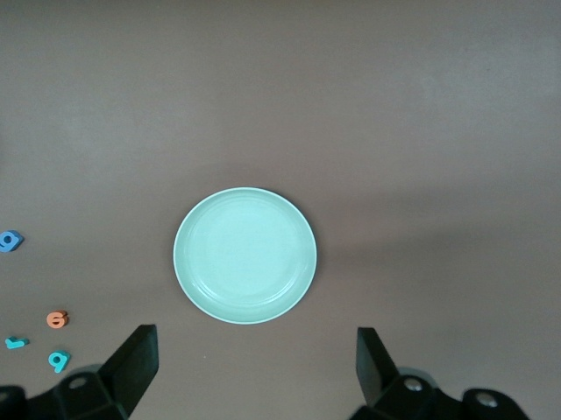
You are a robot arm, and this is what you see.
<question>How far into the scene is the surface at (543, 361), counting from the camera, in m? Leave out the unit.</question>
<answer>0.546</answer>
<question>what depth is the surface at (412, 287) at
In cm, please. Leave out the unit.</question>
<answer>51.6</answer>
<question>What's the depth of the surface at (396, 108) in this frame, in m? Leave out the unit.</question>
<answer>0.469</answer>
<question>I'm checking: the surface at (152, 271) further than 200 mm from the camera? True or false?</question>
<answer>True.</answer>
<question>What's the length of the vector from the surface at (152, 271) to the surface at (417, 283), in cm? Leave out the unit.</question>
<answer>39.7</answer>
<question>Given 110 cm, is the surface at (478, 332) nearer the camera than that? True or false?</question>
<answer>True.</answer>
